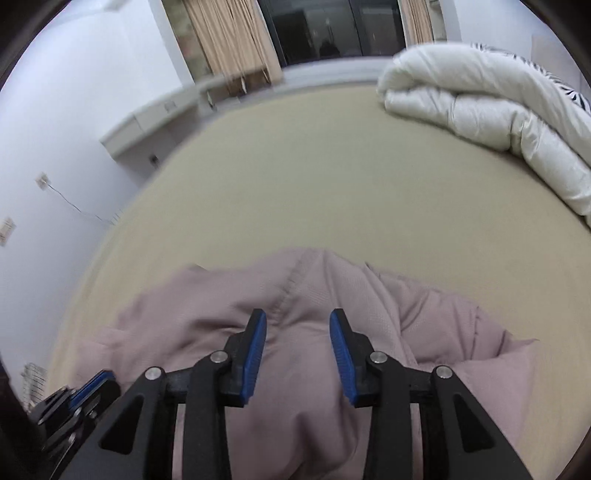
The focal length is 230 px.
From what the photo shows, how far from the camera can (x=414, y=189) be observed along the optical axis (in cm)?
29.4

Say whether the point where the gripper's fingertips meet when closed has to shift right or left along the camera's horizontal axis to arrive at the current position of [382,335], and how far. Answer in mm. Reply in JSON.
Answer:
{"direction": "right", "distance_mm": 62}

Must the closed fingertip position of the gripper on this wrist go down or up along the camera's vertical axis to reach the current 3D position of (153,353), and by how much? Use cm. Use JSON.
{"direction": "down", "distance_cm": 6.4}

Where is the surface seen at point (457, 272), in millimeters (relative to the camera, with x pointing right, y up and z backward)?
(170, -17, -196)

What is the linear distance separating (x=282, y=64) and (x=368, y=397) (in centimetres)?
272.8

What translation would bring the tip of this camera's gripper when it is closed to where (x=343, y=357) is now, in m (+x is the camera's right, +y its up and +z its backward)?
(0.018, -0.005, 0.044)

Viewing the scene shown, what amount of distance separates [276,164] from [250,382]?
1.401 feet

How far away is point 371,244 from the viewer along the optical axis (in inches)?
9.83

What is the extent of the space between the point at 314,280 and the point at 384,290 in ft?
0.20

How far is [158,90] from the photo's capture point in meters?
1.33

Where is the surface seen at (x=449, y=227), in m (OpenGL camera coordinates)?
(0.190, 0.036, -0.235)

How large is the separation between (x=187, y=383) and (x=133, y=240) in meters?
0.47

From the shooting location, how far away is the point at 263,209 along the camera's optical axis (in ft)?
1.12

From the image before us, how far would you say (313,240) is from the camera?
0.899 ft

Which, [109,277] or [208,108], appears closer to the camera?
[109,277]

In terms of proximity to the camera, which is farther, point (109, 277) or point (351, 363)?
point (109, 277)

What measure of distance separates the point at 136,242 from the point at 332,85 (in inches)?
65.00

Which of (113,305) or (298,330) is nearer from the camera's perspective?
(298,330)

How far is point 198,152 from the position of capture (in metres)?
0.65

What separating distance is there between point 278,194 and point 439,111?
0.45 metres

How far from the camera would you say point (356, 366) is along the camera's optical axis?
0.244ft

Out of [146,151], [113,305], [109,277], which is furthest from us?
[146,151]

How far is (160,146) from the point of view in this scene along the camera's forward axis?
1634 millimetres

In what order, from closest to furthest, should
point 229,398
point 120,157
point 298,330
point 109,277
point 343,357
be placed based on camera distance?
1. point 229,398
2. point 343,357
3. point 298,330
4. point 109,277
5. point 120,157

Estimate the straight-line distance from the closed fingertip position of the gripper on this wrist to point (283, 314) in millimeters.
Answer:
62

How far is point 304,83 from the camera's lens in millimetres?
1429

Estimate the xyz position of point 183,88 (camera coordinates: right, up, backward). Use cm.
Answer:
(-90.1, 133.4, -126.8)
